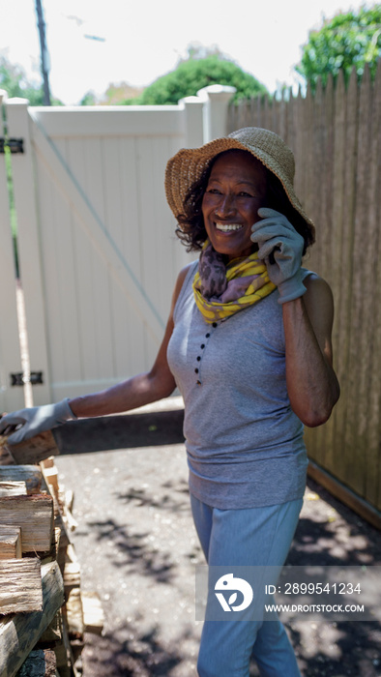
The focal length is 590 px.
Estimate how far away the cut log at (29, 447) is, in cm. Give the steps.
Edge pixels: (0, 452), (57, 445)
True span: about 20.2 cm
Span in the image = sqrt((57 - 0)^2 + (452 - 445)^2) = 57 px
Distance from the camera = focal length * true span / span in the image = 590 * 20.2 / 57 = 209.1 cm
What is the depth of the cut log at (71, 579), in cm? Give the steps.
Edge pixels: (67, 562), (67, 597)
True span: about 13.4 cm
Span in the image = 597 - 562 = 35 px
Distance from the camera = focal length * true span / span in the image = 590 * 13.4 / 35 = 225.9 cm
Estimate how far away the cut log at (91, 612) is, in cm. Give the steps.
Edge pixels: (92, 591), (95, 633)
True span: about 18.1 cm
Span in the image = sqrt((95 - 92)^2 + (633 - 591)^2) = 42 px
Distance from the camera = focal length * true span / span in the image = 590 * 18.1 / 42 = 254.3 cm
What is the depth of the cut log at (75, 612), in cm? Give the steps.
Edge pixels: (73, 587), (77, 637)
True span: about 19.7 cm
Span in the image = sqrt((77 - 73)^2 + (637 - 587)^2) = 50 px
Distance from the camera = focal length * true span / span in the image = 590 * 19.7 / 50 = 232.5 cm
